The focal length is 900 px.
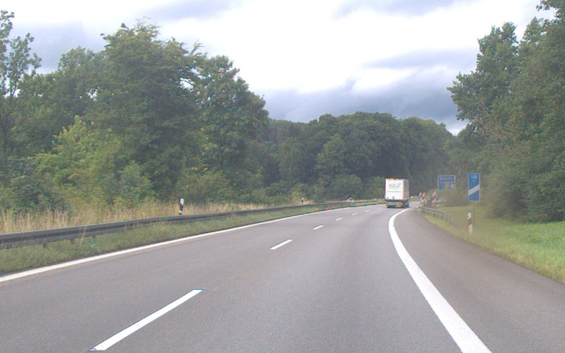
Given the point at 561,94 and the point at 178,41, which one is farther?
the point at 178,41

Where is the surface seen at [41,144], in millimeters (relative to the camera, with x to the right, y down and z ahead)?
(-21043, -2692, 81142)

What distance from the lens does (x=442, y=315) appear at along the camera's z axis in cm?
1179

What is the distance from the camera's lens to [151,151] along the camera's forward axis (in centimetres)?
4755

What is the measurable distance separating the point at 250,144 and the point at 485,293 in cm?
6029

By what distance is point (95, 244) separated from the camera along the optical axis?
24307mm

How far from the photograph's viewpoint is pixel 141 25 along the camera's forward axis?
49.5 metres

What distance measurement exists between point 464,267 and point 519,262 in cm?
231

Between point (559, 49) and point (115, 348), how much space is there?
3084cm

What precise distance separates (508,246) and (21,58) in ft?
199

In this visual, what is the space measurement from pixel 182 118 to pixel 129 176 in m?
7.05

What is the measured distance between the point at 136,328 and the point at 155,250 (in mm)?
15142

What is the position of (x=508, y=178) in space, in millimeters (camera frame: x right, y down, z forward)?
(12061, 85, 47187)

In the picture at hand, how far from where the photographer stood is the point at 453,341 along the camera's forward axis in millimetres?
9682

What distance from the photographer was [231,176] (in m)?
72.1

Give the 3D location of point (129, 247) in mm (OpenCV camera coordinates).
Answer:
(-4464, 1994, 26701)

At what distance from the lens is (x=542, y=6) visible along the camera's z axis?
4483cm

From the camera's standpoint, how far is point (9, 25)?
81.1 meters

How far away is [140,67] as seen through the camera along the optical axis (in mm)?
47117
